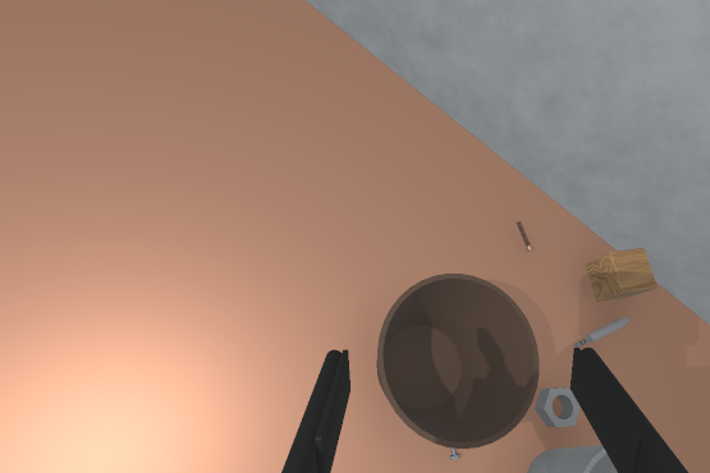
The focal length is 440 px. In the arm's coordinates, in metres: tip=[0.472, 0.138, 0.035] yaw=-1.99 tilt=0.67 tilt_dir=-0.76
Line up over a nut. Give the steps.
Nut: pixel (567, 404)
Where the gripper would land if it went straight down: (381, 384)
Gap right in the picture ≈ 0.151 m
Gap up in the picture ≈ -0.013 m
Picture right, in the arm's axes = (cos(yaw), sin(yaw)) = (cos(-1.99), sin(-1.99)) = (-0.407, -0.913)
Picture up, in the arm's axes = (-sin(yaw), cos(yaw)) = (0.913, -0.407)
Move = gap right · picture right + gap up · picture up = 0.151 · (-0.407, -0.913) + (-0.013) · (0.913, -0.407) = (-0.073, -0.133) m
New position = tip + move = (0.472, 0.138) + (-0.073, -0.133) = (0.399, 0.005) m
Distance to move = √((-0.073)² + (-0.133)²) = 0.152 m
Lined up before moving (within 0.02 m)? 0.152 ≥ 0.02, so no
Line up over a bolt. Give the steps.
Bolt: pixel (525, 237)
Where the gripper would land if it went straight down: (381, 384)
Gap right in the picture ≈ 0.132 m
Gap up in the picture ≈ 0.118 m
Picture right, in the arm's axes = (cos(yaw), sin(yaw)) = (cos(-1.99), sin(-1.99)) = (-0.407, -0.913)
Picture up, in the arm's axes = (-sin(yaw), cos(yaw)) = (0.913, -0.407)
Move = gap right · picture right + gap up · picture up = 0.132 · (-0.407, -0.913) + 0.118 · (0.913, -0.407) = (0.054, -0.169) m
New position = tip + move = (0.472, 0.138) + (0.054, -0.169) = (0.526, -0.031) m
Distance to move = √(0.054² + (-0.169)²) = 0.177 m
Lined up before moving (within 0.02 m)? 0.177 ≥ 0.02, so no
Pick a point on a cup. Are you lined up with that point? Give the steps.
Cup: pixel (458, 361)
Where the gripper would land if it went straight down: (381, 384)
Gap right in the picture ≈ 0.070 m
Gap up in the picture ≈ 0.018 m
Picture right, in the arm's axes = (cos(yaw), sin(yaw)) = (cos(-1.99), sin(-1.99)) = (-0.407, -0.913)
Picture up, in the arm's axes = (-sin(yaw), cos(yaw)) = (0.913, -0.407)
Move = gap right · picture right + gap up · picture up = 0.070 · (-0.407, -0.913) + 0.018 · (0.913, -0.407) = (-0.012, -0.071) m
New position = tip + move = (0.472, 0.138) + (-0.012, -0.071) = (0.460, 0.067) m
Distance to move = √((-0.012)² + (-0.071)²) = 0.072 m
Lined up (within 0.02 m)? 0.072 ≥ 0.02, so no
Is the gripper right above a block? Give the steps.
Block: pixel (621, 274)
Where the gripper would land if it went straight down: (381, 384)
Gap right in the picture ≈ 0.195 m
Gap up in the picture ≈ 0.081 m
Picture right, in the arm's axes = (cos(yaw), sin(yaw)) = (cos(-1.99), sin(-1.99)) = (-0.407, -0.913)
Picture up, in the arm's axes = (-sin(yaw), cos(yaw)) = (0.913, -0.407)
Move = gap right · picture right + gap up · picture up = 0.195 · (-0.407, -0.913) + 0.081 · (0.913, -0.407) = (-0.005, -0.211) m
New position = tip + move = (0.472, 0.138) + (-0.005, -0.211) = (0.467, -0.073) m
Distance to move = √((-0.005)² + (-0.211)²) = 0.211 m
Lined up (within 0.02 m)? 0.211 ≥ 0.02, so no
